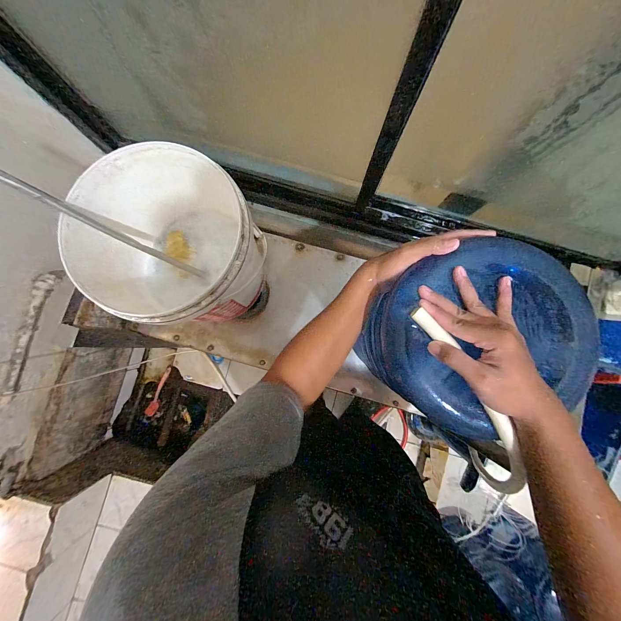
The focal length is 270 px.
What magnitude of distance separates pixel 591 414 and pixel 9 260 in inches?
63.36

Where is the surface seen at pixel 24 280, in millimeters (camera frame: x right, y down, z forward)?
(-853, -89, 799)

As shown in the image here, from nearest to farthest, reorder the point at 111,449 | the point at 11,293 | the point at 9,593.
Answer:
the point at 11,293
the point at 9,593
the point at 111,449

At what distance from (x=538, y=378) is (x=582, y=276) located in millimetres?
423

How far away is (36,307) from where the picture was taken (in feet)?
2.76

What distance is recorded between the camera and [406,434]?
1356mm

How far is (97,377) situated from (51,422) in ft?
0.61

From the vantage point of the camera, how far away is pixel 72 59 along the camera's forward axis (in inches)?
20.29

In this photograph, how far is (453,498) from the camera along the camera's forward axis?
46.60 inches

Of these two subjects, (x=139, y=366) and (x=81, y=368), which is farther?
(x=139, y=366)

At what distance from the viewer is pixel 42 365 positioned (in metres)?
0.88

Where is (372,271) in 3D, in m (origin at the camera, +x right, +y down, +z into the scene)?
(0.093, -0.058, 0.402)

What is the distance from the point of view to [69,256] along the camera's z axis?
1.498 ft

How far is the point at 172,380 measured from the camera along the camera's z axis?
140.1 cm

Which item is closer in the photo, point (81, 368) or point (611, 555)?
point (611, 555)

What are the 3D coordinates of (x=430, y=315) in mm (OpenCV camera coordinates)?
(142, 6, 319)

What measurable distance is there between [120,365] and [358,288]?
1219 mm

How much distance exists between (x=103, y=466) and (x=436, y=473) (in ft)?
5.00

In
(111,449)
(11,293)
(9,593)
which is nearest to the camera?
(11,293)

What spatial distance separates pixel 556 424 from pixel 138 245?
0.69 meters

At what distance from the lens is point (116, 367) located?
116.1 cm

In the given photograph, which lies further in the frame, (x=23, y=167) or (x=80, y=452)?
(x=80, y=452)

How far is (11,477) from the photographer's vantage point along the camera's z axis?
0.87 metres
